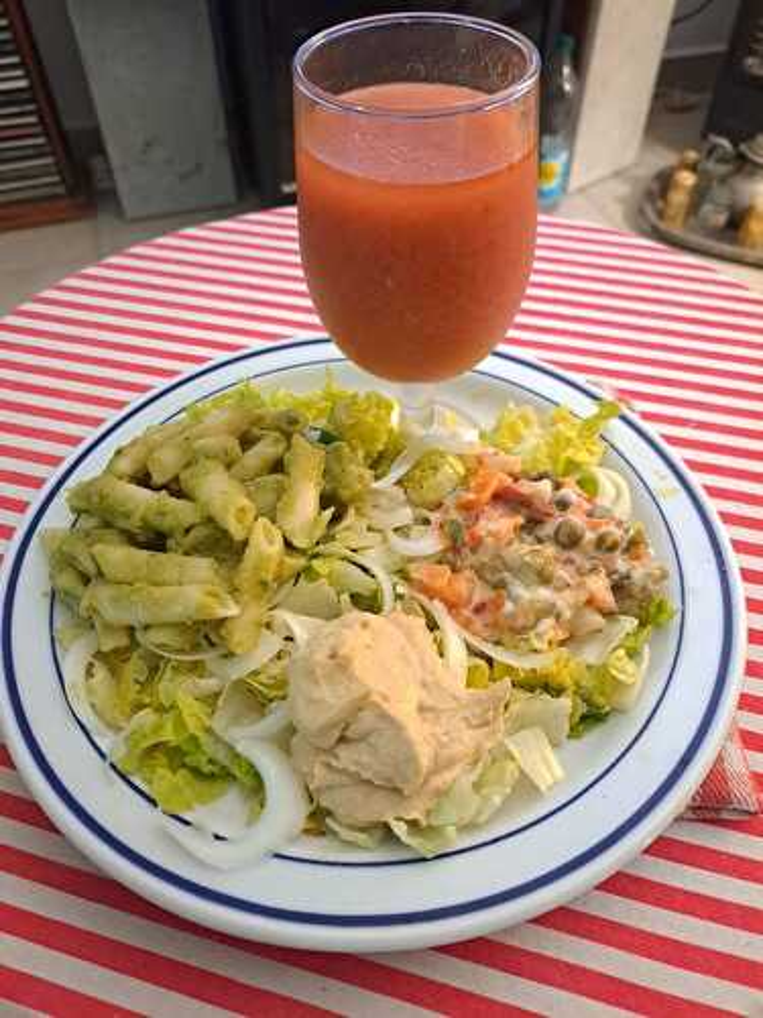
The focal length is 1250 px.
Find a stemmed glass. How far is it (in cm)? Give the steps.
Position in the image: (416, 190)
Opposite edges: (416, 15), (420, 406)
Span in the image = sqrt((420 - 416)^2 + (406 - 15)^2) = 391 px
True span: about 12.8 cm
Depth = focal length * true span / span in the image = 1250 * 12.8 / 391 = 40.9 cm
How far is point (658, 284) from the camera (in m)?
0.572
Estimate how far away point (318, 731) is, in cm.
35.7
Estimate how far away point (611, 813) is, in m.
0.358
